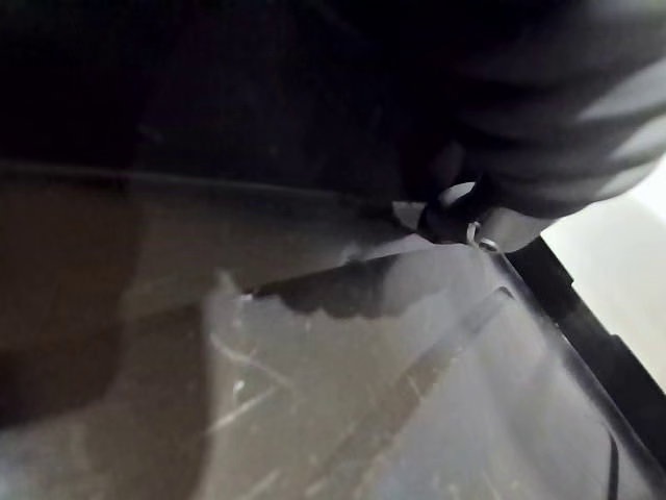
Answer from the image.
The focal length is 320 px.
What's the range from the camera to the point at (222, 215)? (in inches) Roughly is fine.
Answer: 3 in
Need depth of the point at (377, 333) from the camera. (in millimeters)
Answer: 88 mm
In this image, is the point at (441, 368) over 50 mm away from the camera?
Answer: Yes
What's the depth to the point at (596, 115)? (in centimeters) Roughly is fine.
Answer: 6 cm
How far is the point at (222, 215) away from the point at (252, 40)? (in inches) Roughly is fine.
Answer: 2 in
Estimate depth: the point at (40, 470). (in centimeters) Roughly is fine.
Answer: 4 cm
